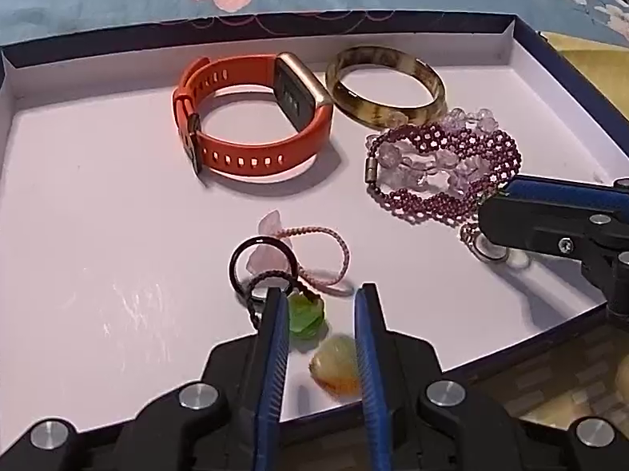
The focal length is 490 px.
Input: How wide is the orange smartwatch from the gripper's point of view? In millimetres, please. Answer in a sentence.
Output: I'd say 63 mm.
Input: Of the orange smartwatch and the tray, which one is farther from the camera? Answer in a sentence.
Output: That's the orange smartwatch.
